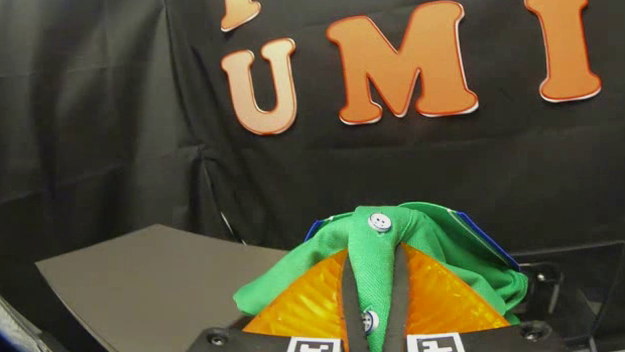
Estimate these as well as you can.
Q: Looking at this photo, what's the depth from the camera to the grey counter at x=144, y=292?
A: 0.401 metres.
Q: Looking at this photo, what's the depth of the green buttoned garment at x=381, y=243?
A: 0.134 metres.
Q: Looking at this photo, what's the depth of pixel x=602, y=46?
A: 0.492 metres.
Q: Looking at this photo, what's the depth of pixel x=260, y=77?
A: 1.041 metres.
